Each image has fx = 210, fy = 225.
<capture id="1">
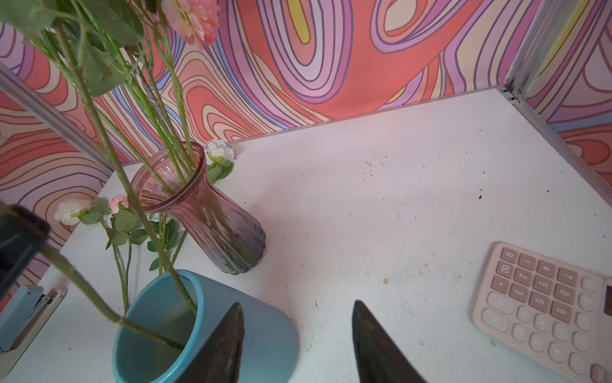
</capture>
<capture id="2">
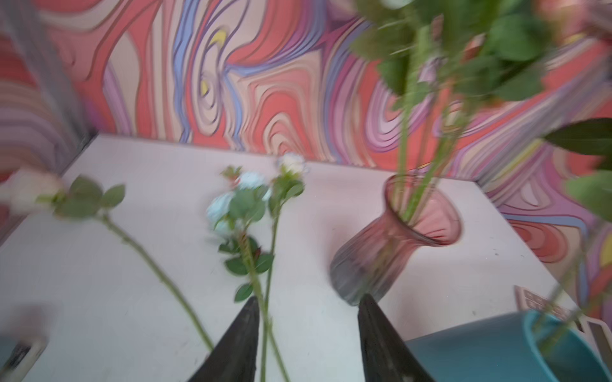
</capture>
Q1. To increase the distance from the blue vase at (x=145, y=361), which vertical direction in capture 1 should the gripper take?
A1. up

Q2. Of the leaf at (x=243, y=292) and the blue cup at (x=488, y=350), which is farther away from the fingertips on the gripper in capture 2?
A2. leaf

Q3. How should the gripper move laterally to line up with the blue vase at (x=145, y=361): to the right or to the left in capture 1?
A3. left

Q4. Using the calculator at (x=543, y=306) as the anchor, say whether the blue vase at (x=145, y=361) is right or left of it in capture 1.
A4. left

